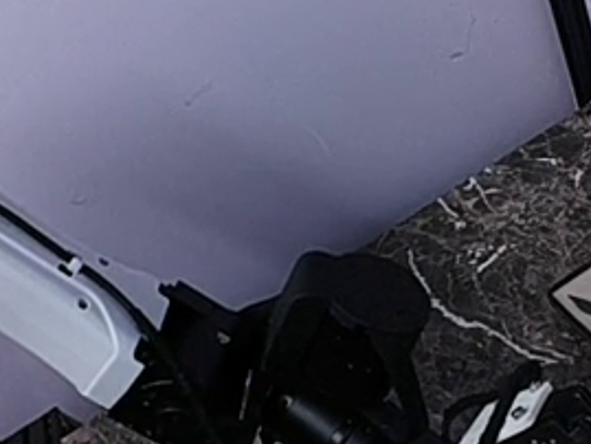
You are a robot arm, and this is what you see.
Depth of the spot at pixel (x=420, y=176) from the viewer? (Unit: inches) Roughly 33.0 inches from the viewpoint.
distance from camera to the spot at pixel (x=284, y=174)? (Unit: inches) That's 30.7 inches.
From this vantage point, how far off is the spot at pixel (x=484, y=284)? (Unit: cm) Looks like 65.2 centimetres.
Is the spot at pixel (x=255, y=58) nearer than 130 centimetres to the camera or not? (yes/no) yes
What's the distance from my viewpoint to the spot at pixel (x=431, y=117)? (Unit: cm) The camera is 81.5 centimetres from the spot at pixel (x=431, y=117).
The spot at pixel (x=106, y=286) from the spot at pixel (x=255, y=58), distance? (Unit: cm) Straight line: 39.8 centimetres.
